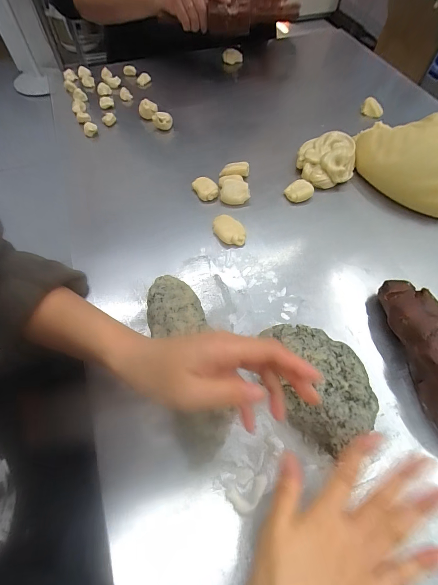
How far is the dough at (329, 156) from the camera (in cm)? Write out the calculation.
Edge pixels: (296, 160), (355, 160)
Actual size ≈ 10.2 cm
Apparent size = 355 - 296 = 59 px
Focal length ≈ 290 px
Depth = focal length · actual size / apparent size = 290 · 10.2 / 59 = 50.1 cm
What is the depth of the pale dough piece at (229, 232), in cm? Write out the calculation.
Edge pixels: (212, 230), (245, 230)
Actual size ≈ 4.9 cm
Apparent size = 245 - 212 = 33 px
Depth = focal length · actual size / apparent size = 290 · 4.9 / 33 = 43.1 cm
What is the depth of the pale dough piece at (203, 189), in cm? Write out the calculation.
Edge pixels: (192, 188), (218, 188)
Actual size ≈ 4.4 cm
Apparent size = 218 - 192 = 26 px
Depth = focal length · actual size / apparent size = 290 · 4.4 / 26 = 49.1 cm
